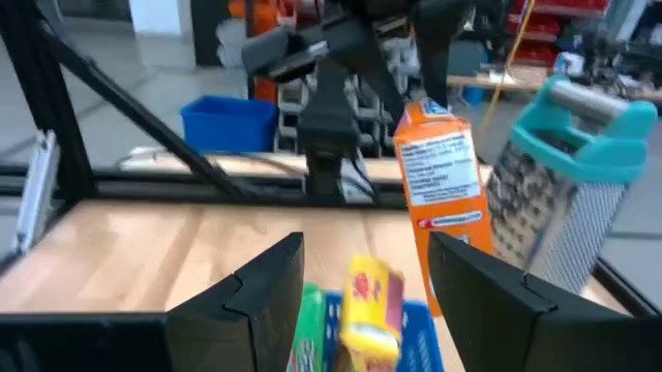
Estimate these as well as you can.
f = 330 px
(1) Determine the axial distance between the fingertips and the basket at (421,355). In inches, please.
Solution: 5.2 in
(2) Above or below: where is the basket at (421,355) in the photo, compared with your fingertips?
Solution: below
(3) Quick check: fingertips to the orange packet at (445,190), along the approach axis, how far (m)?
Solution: 0.074 m
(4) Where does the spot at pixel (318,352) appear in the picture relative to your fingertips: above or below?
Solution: below
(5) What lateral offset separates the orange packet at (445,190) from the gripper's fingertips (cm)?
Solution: right: 5.1 cm
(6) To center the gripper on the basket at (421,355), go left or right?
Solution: right
